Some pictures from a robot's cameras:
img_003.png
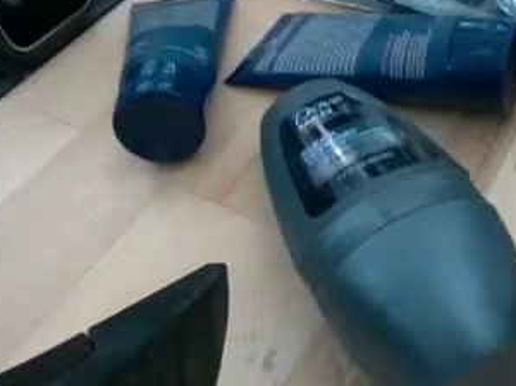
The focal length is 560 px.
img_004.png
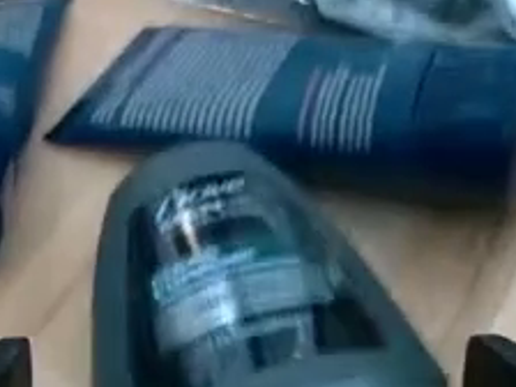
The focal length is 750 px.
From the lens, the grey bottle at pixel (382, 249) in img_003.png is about 108 millimetres away.
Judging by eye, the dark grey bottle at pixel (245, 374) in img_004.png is 90 millimetres from the camera.
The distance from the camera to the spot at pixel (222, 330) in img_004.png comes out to 95 millimetres.
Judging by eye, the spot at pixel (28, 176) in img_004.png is 166 millimetres from the camera.
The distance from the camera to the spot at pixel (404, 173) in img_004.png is 139 millimetres.
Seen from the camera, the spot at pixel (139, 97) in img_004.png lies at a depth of 168 millimetres.
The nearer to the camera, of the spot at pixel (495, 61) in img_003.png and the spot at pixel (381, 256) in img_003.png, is the spot at pixel (381, 256) in img_003.png.
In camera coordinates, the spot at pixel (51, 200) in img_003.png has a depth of 195 millimetres.
